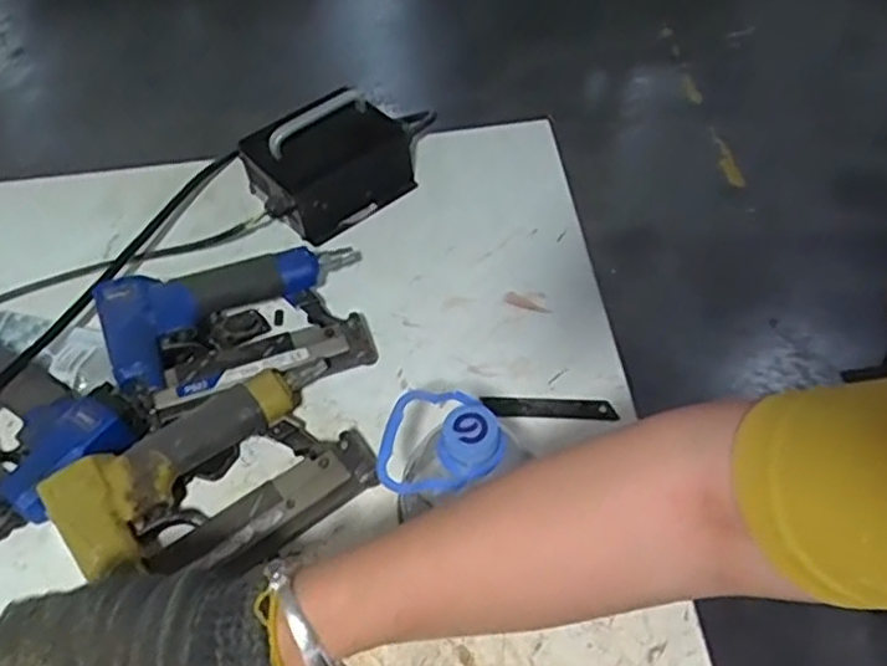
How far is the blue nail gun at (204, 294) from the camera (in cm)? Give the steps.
Edge pixels: (110, 363), (360, 318)
Actual span ≈ 20.2 cm
Apparent span = √((360 - 110)² + (363 - 318)²) = 254 px
Focal length ≈ 770 px
Depth = focal length · actual span / apparent span = 770 · 20.2 / 254 = 61.2 cm
